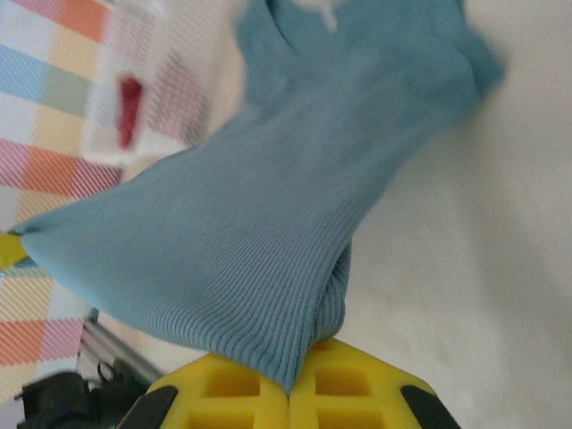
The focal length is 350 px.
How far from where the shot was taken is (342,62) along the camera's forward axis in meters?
0.352

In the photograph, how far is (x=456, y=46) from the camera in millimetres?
279

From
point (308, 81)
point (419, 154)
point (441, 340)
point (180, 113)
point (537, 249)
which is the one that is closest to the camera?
point (537, 249)

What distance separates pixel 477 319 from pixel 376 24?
0.276 m

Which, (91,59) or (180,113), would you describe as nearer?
(180,113)

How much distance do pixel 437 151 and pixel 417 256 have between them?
0.277 ft

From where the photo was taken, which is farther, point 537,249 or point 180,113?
point 180,113

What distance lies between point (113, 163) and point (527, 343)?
0.519 m

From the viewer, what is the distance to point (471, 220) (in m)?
0.251

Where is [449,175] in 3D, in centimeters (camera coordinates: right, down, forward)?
(12.8, -3.1, 26.8)

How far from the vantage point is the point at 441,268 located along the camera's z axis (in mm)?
261

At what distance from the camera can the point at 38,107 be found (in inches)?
27.60

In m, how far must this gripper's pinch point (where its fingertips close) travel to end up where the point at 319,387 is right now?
0.024

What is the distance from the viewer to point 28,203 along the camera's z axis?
69.3cm

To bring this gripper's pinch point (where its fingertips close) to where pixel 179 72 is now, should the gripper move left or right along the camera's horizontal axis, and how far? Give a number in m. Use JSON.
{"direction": "left", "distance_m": 0.143}

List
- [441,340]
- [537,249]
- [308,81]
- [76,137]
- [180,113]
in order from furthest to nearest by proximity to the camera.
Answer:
[76,137] → [180,113] → [308,81] → [441,340] → [537,249]

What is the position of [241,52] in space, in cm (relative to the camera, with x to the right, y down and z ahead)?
(-5.5, -22.5, 48.1)

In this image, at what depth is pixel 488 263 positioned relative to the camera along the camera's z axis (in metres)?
0.239

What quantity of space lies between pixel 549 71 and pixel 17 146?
2.708 feet

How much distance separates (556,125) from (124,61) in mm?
664

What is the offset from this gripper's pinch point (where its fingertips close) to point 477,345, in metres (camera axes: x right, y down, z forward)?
(0.131, 0.053, 0.143)

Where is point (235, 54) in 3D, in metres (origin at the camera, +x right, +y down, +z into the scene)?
(-0.067, -0.233, 0.507)

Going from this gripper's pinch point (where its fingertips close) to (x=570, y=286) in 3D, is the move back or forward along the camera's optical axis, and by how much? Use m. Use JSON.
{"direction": "forward", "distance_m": 0.114}

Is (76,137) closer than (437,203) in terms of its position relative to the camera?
No

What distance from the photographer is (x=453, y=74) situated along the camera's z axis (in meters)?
0.271

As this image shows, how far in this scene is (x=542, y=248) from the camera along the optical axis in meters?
0.219

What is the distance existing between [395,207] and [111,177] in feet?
2.333
